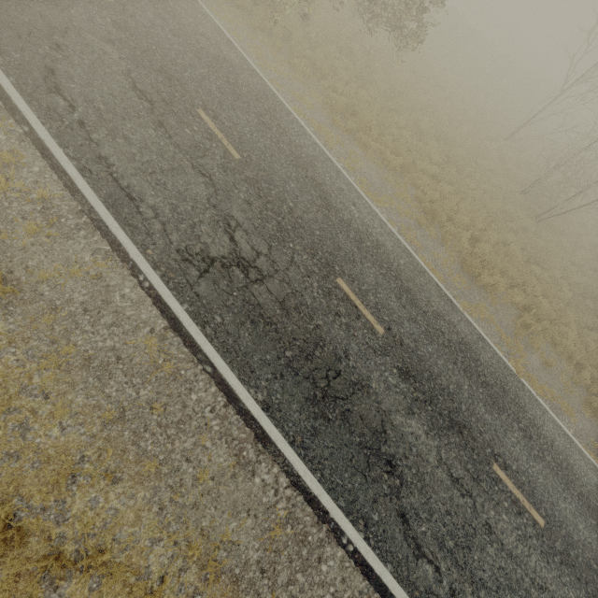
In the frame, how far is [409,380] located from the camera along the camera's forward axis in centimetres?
718

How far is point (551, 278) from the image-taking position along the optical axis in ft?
47.8

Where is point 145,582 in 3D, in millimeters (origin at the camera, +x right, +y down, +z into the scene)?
(-2009, 3707, 3908)

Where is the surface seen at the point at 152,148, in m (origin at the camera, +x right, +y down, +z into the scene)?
(-3.32, -3.43, 6.79)

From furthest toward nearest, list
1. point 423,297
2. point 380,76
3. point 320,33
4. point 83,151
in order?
point 380,76 > point 320,33 > point 423,297 > point 83,151

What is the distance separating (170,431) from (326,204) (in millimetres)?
6902

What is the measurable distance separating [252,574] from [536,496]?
285 inches

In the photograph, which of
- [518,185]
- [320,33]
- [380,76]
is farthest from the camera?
[518,185]

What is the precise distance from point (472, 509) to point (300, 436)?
427 centimetres

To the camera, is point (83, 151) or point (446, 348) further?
point (446, 348)

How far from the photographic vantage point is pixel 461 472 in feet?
22.0

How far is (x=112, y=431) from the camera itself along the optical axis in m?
4.48

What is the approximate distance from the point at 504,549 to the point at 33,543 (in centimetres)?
838

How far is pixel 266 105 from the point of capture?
9641 mm

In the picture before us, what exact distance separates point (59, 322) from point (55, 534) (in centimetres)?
288

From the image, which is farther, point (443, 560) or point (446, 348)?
point (446, 348)

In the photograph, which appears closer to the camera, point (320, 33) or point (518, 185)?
point (320, 33)

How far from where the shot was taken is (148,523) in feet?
13.8

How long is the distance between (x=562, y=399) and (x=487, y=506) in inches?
249

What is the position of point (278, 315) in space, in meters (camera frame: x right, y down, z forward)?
(-0.43, 0.35, 6.38)

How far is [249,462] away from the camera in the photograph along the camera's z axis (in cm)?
510

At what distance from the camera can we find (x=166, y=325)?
215 inches

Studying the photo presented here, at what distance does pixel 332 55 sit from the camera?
13781 millimetres
